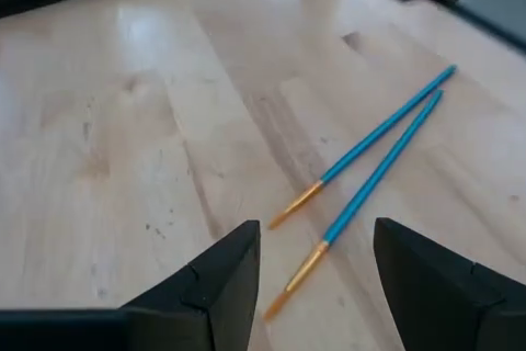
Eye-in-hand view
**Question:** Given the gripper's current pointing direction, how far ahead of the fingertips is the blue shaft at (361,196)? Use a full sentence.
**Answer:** The blue shaft at (361,196) lies ahead of the gripper tips, along the gripper axis, by 6.7 cm.

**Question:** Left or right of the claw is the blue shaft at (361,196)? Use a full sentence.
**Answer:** Relative to my fingers, the blue shaft at (361,196) is on my right.

